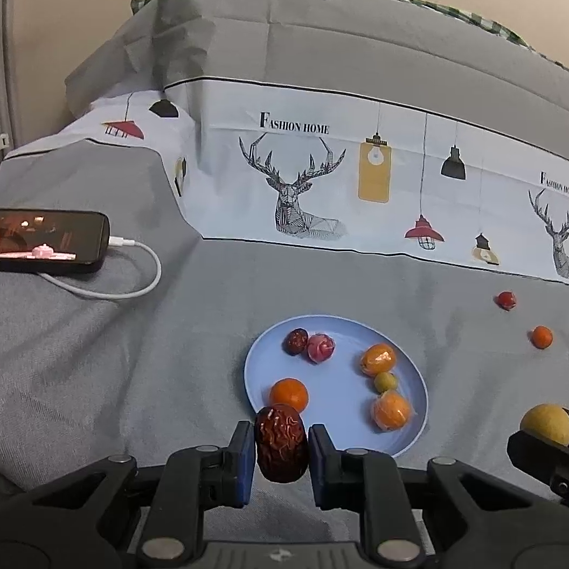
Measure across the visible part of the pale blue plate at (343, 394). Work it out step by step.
Actual size ≈ 20.7 cm
Opposite edges: (254, 342), (426, 420)
Size in pixels = sqrt((426 - 254)^2 + (420 - 342)^2) = 189 px
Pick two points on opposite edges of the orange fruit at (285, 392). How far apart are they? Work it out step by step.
Actual size ≈ 3.9 cm
Opposite edges: (271, 388), (308, 399)
Size in pixels = sqrt((308 - 271)^2 + (399 - 388)^2) = 39 px
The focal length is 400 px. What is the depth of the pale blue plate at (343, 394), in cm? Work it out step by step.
Distance = focal length * actual size / size in pixels = 400 * 20.7 / 189 = 43.8 cm
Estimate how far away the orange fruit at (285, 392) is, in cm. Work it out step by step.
Distance = focal length * actual size / size in pixels = 400 * 3.9 / 39 = 40.0 cm
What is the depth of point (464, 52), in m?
0.61
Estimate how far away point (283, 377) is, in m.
0.44
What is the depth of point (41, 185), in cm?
34.9
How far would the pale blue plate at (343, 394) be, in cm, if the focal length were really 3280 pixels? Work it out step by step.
Distance = focal length * actual size / size in pixels = 3280 * 20.7 / 189 = 359.2 cm
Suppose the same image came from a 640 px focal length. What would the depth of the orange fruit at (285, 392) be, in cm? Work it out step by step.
Distance = focal length * actual size / size in pixels = 640 * 3.9 / 39 = 64.0 cm
